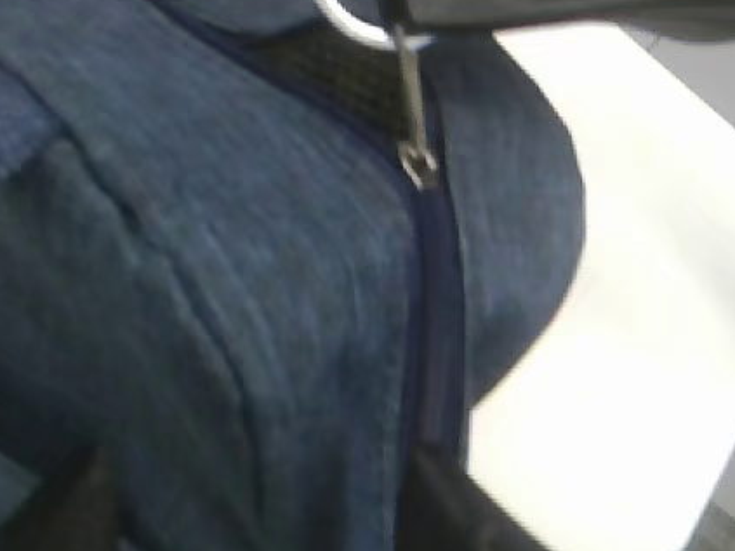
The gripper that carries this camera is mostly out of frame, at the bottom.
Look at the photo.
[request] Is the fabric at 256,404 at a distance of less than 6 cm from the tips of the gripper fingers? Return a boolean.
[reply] True
